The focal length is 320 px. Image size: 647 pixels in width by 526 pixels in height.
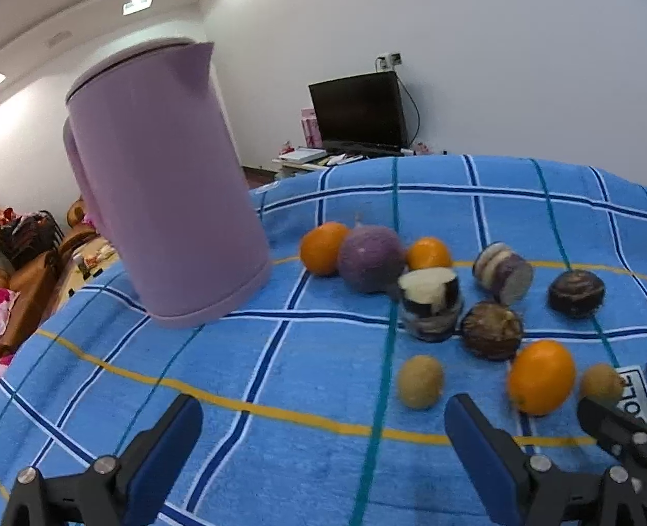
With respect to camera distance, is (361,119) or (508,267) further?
(361,119)

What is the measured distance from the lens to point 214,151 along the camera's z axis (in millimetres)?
224

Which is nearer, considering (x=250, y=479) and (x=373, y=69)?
(x=250, y=479)

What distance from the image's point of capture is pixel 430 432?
13.3cm

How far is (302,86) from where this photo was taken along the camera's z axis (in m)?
2.290

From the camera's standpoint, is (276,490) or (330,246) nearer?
(276,490)

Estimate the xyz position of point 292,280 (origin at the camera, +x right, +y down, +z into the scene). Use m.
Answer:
(-0.026, 0.015, 0.271)

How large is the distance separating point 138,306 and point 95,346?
6.5 centimetres

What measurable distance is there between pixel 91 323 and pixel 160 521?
8.87 inches

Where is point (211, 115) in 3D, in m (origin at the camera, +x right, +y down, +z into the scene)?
(-0.086, -0.118, 0.218)

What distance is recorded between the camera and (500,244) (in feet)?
0.668

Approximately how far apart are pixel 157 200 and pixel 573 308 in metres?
0.300

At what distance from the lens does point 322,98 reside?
1.930m

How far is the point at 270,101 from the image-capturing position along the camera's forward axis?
281.6 cm

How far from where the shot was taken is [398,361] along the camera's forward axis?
0.574 ft

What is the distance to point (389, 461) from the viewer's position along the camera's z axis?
0.124 metres

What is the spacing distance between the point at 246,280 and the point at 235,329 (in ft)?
0.158

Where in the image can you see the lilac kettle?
(166, 178)
